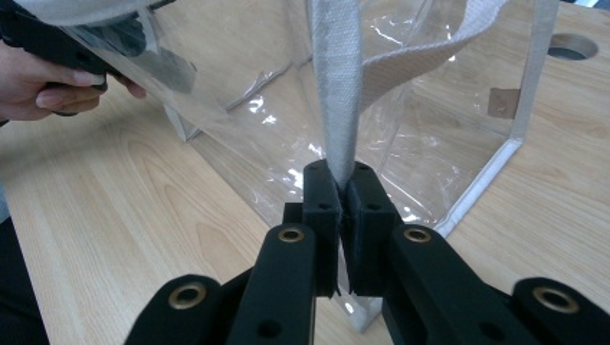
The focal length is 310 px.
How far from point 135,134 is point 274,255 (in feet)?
1.10

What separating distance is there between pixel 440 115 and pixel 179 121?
0.25m

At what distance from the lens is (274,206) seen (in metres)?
0.26

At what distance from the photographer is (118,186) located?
0.30 metres

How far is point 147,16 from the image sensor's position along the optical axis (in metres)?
0.25

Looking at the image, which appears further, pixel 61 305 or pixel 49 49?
pixel 61 305

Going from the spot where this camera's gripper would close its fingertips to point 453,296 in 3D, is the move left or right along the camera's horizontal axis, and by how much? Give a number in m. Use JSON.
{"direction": "right", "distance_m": 0.018}

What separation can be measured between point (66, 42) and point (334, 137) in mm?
224

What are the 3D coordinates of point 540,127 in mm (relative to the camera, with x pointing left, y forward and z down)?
(-203, 266, -40)

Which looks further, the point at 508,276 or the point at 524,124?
the point at 524,124

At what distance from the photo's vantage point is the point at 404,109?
0.991 ft

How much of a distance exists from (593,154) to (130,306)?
14.63 inches

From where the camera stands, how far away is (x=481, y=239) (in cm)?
21.7

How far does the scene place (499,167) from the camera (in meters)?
0.25

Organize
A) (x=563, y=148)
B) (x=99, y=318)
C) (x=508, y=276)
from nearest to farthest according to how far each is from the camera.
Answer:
(x=508, y=276), (x=99, y=318), (x=563, y=148)

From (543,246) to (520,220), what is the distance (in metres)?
0.02

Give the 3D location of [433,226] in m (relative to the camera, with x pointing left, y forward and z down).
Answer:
(-0.095, 0.228, 0.039)

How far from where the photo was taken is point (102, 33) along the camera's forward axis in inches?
9.38

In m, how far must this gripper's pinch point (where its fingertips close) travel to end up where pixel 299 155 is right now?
0.18

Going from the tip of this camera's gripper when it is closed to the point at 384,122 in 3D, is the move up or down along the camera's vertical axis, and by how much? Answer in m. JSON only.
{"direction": "up", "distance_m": 0.056}

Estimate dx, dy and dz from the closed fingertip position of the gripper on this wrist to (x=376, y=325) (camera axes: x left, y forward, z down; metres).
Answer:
(-0.036, 0.082, 0.087)

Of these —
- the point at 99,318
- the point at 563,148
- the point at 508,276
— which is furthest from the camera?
the point at 563,148

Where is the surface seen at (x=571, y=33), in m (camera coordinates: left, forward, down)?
(-0.289, 0.334, -0.150)

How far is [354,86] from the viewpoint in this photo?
86 mm

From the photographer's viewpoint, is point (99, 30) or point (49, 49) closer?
point (49, 49)

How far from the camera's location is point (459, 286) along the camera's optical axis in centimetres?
5.8

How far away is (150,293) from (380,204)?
215mm
